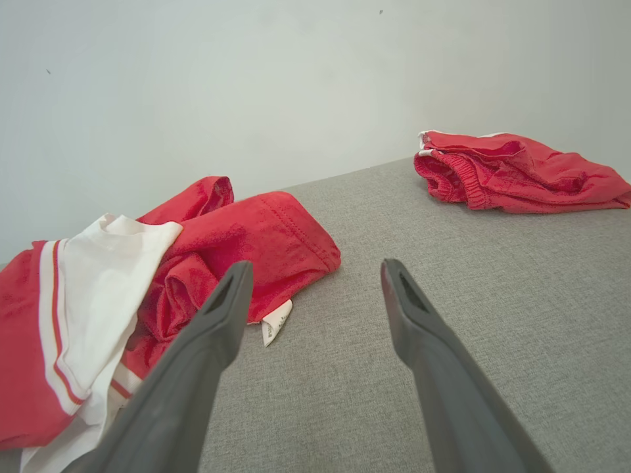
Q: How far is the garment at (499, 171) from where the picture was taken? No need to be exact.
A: 28cm from the camera.
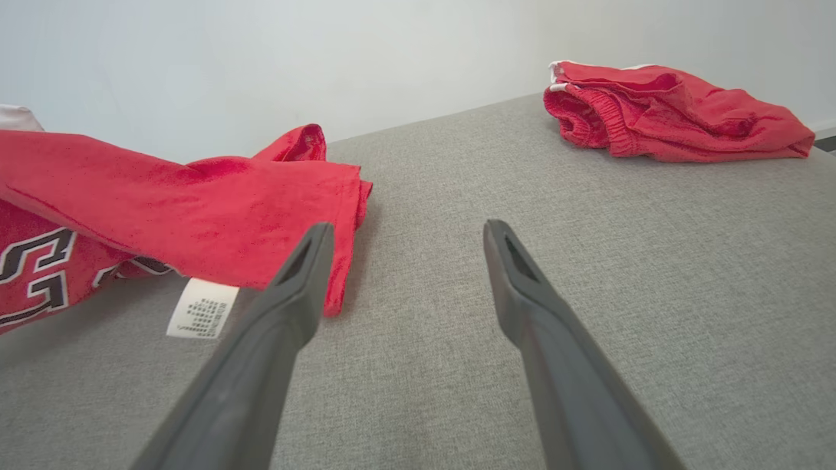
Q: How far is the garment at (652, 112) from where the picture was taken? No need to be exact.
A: 27cm from the camera.
